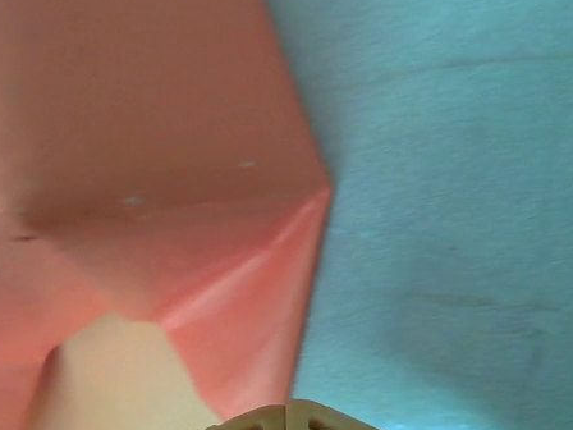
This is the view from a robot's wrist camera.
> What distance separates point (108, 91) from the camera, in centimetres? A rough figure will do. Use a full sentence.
Point (108, 91) lies at roughly 7cm from the camera.
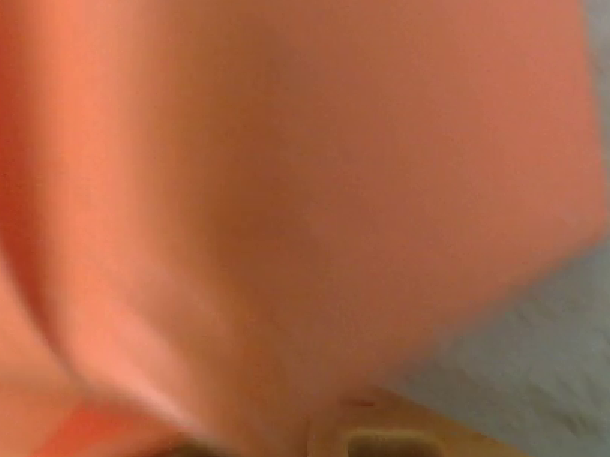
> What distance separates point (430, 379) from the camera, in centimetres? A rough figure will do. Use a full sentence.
Point (430, 379) lies at roughly 10cm from the camera.
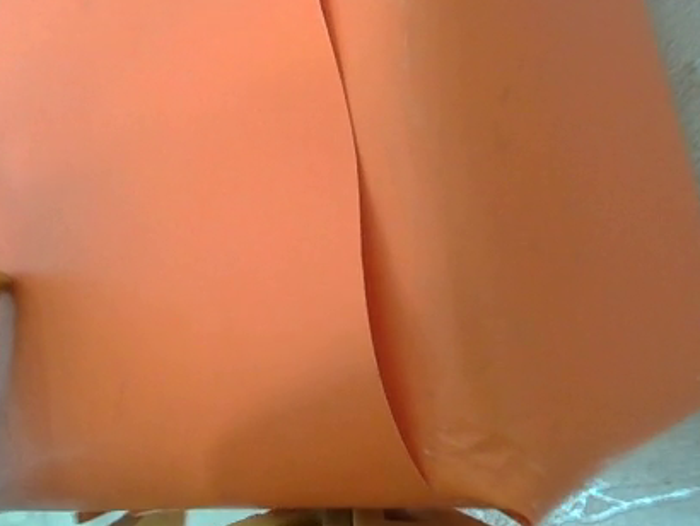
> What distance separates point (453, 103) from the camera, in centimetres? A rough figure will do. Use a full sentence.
Point (453, 103) lies at roughly 6cm from the camera.
